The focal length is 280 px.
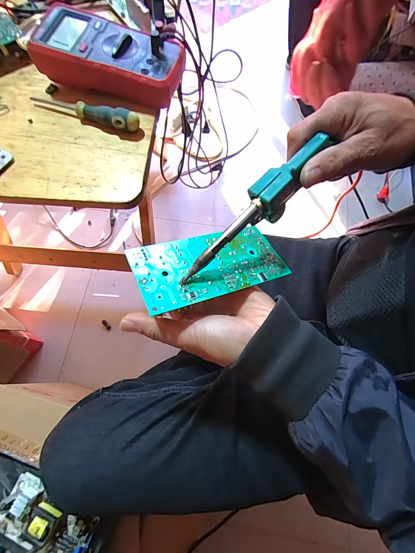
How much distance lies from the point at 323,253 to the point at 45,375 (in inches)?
30.82

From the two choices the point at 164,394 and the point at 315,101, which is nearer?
the point at 164,394

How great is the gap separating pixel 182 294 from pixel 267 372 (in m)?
0.095

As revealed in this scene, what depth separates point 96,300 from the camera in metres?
0.848

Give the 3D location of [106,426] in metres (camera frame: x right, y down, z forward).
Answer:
(-0.115, 0.171, 0.319)

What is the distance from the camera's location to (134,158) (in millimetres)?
343

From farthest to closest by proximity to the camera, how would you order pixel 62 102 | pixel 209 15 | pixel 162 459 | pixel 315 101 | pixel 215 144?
pixel 209 15, pixel 215 144, pixel 315 101, pixel 62 102, pixel 162 459

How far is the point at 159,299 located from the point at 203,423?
0.181 meters

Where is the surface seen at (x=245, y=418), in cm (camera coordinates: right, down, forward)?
(4.4, 16.7, 32.8)

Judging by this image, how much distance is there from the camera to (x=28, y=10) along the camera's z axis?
42.4 cm

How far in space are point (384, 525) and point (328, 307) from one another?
0.635 feet

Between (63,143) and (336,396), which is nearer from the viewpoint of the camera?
(336,396)

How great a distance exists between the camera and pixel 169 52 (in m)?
0.358

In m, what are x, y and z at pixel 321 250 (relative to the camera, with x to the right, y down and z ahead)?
(0.172, -0.040, 0.425)

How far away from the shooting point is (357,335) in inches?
11.67

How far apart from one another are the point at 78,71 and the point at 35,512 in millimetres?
549

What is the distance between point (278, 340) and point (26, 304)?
869 mm

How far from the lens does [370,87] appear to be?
1008 millimetres

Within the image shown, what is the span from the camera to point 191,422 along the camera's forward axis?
0.323 meters

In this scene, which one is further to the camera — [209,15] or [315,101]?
[209,15]

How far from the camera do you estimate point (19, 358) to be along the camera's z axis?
0.678 m

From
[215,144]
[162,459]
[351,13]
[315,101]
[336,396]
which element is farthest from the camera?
[215,144]

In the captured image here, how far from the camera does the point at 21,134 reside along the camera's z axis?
357 mm
